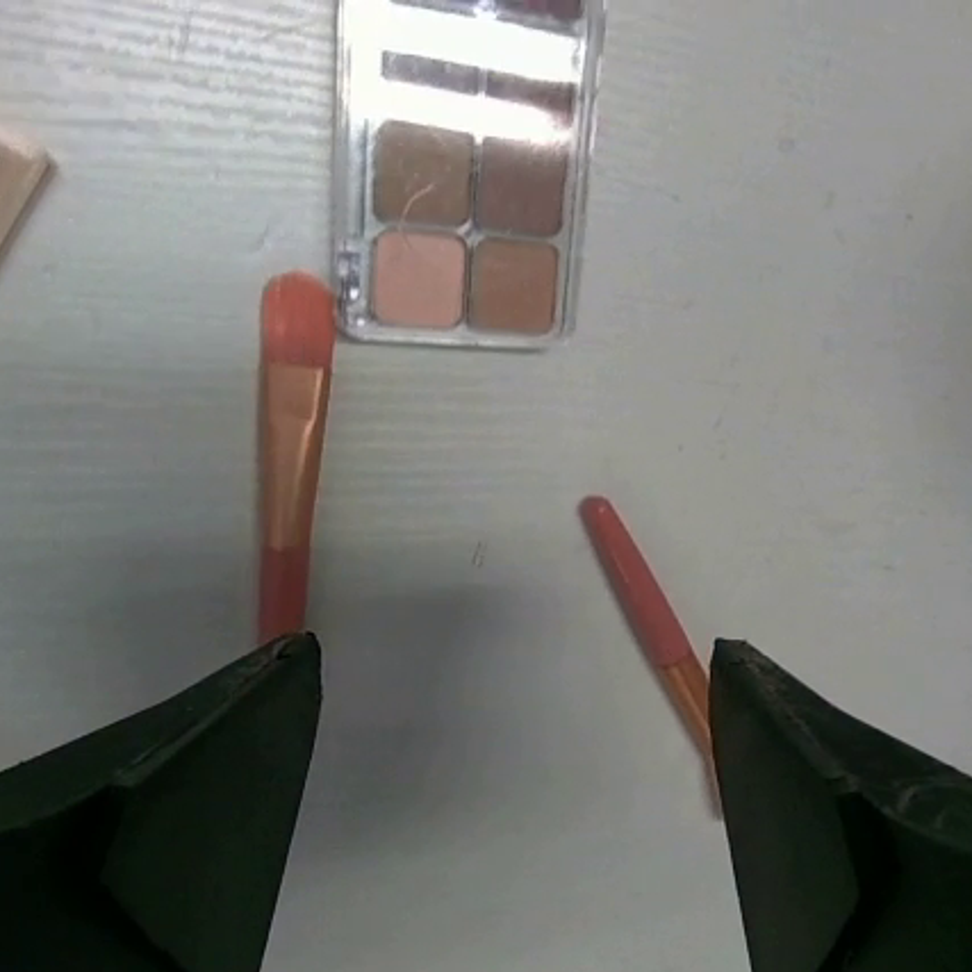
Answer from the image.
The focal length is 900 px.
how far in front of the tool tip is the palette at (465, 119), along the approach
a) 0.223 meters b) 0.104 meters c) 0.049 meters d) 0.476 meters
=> b)
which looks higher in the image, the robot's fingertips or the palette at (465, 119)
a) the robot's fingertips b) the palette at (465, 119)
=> b)
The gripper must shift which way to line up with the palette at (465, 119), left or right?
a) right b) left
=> b)
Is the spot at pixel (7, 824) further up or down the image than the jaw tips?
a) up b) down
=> b)
